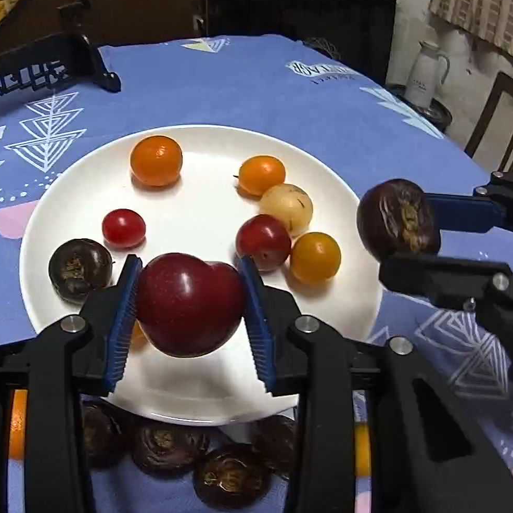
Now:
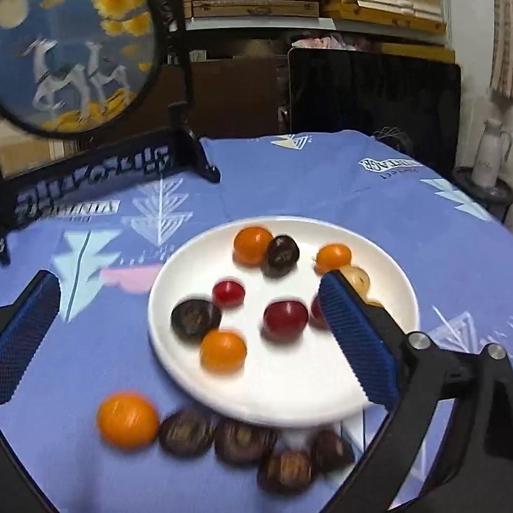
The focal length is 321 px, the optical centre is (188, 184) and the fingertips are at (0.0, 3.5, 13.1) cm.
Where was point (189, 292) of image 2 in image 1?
[73, 231]
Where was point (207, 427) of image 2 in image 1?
[112, 425]
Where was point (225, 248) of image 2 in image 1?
[120, 167]
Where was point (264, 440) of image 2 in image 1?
[191, 438]
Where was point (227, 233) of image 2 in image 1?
[122, 148]
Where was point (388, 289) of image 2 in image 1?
[337, 213]
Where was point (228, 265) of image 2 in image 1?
[124, 188]
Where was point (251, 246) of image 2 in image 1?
[153, 162]
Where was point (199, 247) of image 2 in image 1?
[86, 169]
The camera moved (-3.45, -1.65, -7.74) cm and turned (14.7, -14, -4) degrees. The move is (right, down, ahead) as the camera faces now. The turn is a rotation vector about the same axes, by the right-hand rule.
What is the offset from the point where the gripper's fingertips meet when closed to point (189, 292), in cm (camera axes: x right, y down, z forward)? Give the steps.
Same point in image 1: (73, 231)
Lens distortion: too large to triangulate
Estimated depth: about 31.3 cm
Right of the camera: about 0.1 cm
Down from the camera: about 10.9 cm
From the fingertips = (right, down, depth) - fingertips = (0.1, 10.9, 31.3) - (0.0, 3.5, 13.1) = (0.1, 7.4, 18.2) cm
Between the fingers? no
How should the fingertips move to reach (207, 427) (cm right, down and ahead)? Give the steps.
Same point in image 1: (112, 425)
Lens distortion: significant, but it mostly cancels in the depth
Without the rotation = (112, 425) rotated by (-14.7, 14, 4) degrees = (159, 568)
Parallax in y = 568 - 427 = 141 px
Pixels from centre = 568 - 184 = 384 px
Depth = (focal length * move down - pixels from centre * move ahead) / parallax = (321 * (-1.65) - 384 * (-7.74)) / 141 = (-529.65 - (-2972.16)) / 141 = 2442.51 / 141 = 17.3 cm
Right of the camera: about 1.3 cm
Down from the camera: about 16.7 cm
From the fingertips = (right, down, depth) - fingertips = (1.3, 16.7, 17.3) - (0.0, 3.5, 13.1) = (1.3, 13.2, 4.2) cm
Between the fingers? no
